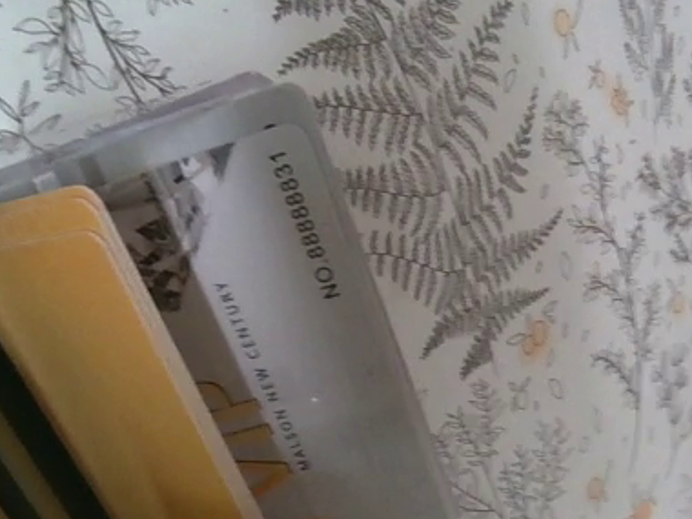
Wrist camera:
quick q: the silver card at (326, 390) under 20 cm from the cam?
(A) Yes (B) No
A
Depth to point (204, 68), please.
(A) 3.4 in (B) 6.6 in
B
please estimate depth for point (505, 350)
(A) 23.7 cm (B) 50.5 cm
A
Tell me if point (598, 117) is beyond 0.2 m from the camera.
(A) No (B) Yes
B
